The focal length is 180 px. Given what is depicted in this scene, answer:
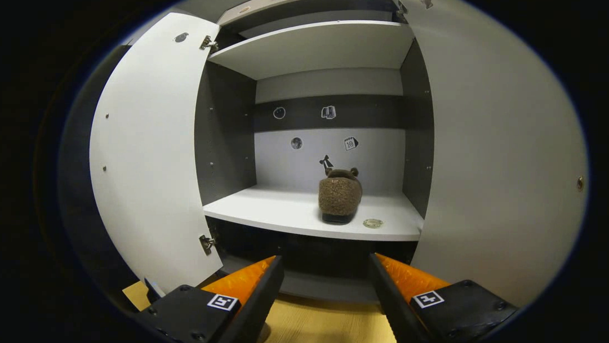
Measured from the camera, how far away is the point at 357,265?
404mm

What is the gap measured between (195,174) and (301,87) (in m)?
0.427

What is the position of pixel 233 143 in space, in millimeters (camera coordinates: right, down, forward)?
(-213, -95, 495)

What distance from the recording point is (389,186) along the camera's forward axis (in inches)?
18.75

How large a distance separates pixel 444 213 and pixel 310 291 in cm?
33.9

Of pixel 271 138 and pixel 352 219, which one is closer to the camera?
pixel 352 219

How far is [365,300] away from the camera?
266mm

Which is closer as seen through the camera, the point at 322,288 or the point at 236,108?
the point at 322,288

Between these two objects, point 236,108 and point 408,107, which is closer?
point 408,107

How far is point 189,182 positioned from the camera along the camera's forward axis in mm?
339

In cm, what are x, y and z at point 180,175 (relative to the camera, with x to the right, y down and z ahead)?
(-26.9, 0.6, 31.5)

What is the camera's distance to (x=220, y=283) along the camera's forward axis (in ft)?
0.288

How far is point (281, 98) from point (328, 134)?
21.4 cm

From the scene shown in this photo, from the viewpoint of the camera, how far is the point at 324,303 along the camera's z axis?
0.366 meters

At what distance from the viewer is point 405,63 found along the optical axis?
0.339 m

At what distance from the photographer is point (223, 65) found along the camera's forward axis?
1.318ft

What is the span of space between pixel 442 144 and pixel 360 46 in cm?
35.6

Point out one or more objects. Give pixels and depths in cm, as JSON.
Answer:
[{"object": "shoe cabinet", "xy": [322, 47], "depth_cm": 35.0}, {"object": "small round disc", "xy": [373, 223], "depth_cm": 28.6}]
